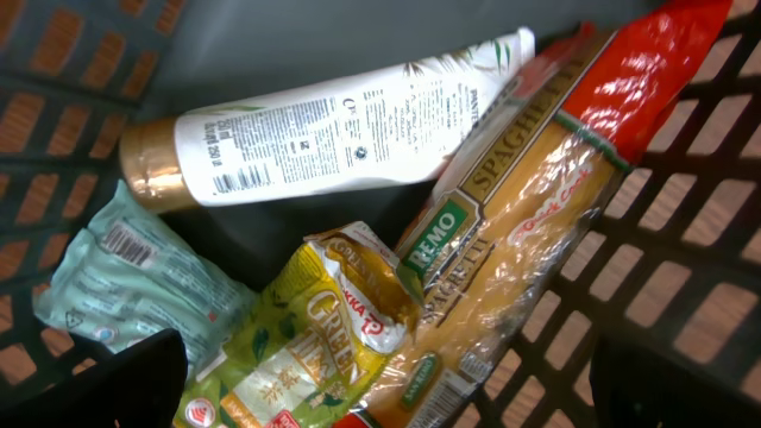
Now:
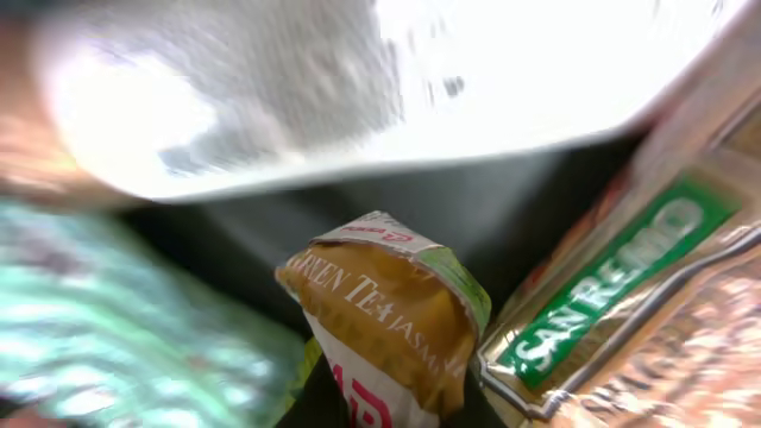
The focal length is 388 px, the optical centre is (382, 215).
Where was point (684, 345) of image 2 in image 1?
[466, 265]
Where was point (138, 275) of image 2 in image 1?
[189, 257]
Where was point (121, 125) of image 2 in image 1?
[209, 169]
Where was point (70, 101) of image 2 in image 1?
[187, 159]
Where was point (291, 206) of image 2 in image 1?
[279, 219]
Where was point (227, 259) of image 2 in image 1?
[237, 253]
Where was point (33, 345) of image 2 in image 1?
[121, 301]
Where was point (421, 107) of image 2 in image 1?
[348, 163]
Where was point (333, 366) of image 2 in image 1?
on the gripper
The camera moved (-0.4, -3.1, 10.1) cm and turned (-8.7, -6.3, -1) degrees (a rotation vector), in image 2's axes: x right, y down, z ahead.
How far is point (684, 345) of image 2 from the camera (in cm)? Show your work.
Same point in image 1: (466, 265)
Lens distortion: small
With the camera's turn undone = (466, 265) rotated by (8.7, 6.3, 1) degrees = (511, 208)
Disparity in x = 511 − 684 = -173 px
Pixels from centre = 511 − 382 = 129 px
Depth = (focal length × move right − pixels from centre × move ahead) / disparity = (388 × (-0.4) − 129 × 10.1) / (-173) = (-155.2 − 1302.9) / (-173) = -1458.1 / (-173) = 8.4 cm
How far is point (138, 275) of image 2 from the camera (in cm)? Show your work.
Same point in image 1: (189, 257)
Lens distortion: small
With the camera's turn undone = (189, 257) rotated by (8.7, 6.3, 1) degrees = (240, 194)
Disparity in x = 240 − 138 = 102 px
Pixels from centre = 240 − 382 = -142 px
Depth = (focal length × move right − pixels from centre × move ahead) / disparity = (388 × (-0.4) − (-142) × 10.1) / 102 = (-155.2 − (-1434.2)) / 102 = 1279 / 102 = 12.5 cm
